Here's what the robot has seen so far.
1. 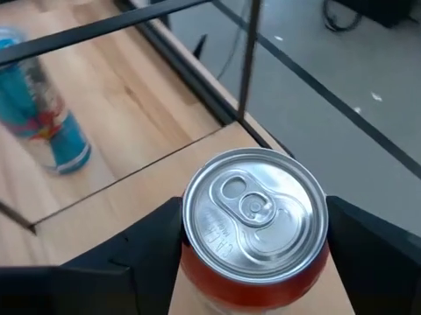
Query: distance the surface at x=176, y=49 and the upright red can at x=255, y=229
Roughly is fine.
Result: 334mm
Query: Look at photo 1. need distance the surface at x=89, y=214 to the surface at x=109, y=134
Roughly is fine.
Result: 122mm
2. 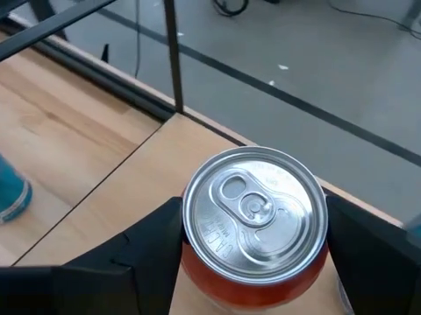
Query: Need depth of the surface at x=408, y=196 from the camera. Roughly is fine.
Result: 1192mm
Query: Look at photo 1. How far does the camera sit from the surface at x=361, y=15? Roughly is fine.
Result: 1874mm
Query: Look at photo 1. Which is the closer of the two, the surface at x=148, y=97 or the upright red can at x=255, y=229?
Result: the upright red can at x=255, y=229
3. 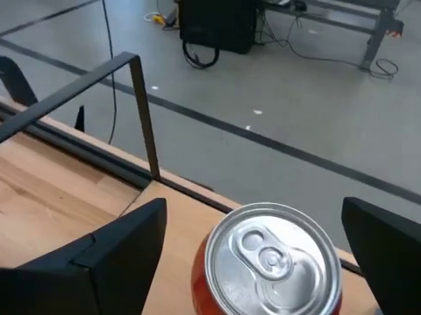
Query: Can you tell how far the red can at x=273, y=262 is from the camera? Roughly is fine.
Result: 111mm
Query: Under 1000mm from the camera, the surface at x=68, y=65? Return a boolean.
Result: false
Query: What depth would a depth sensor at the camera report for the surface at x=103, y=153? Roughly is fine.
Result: 351mm
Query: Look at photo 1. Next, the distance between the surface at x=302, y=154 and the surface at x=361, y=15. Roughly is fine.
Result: 1291mm
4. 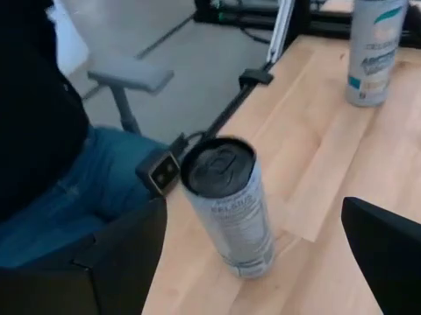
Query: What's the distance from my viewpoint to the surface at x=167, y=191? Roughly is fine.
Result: 380mm
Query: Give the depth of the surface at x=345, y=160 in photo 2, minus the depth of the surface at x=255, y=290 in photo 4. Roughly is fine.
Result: 1022mm
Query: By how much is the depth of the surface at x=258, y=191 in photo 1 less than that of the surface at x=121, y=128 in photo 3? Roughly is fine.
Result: 1545mm
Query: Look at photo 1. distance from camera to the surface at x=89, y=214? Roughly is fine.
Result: 230mm
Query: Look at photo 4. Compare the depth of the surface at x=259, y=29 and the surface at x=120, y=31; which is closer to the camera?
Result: the surface at x=259, y=29
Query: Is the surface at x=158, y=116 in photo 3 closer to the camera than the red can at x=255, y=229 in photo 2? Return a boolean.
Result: false
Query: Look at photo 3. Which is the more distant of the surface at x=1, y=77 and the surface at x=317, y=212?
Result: the surface at x=317, y=212
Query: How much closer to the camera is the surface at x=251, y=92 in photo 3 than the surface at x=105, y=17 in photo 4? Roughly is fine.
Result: 1318mm
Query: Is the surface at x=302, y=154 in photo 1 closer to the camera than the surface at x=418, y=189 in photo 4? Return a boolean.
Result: false
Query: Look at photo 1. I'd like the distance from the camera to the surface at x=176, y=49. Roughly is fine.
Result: 383mm
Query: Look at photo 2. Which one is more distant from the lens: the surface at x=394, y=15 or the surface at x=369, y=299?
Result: the surface at x=394, y=15
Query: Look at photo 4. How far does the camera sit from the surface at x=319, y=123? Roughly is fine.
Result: 403mm
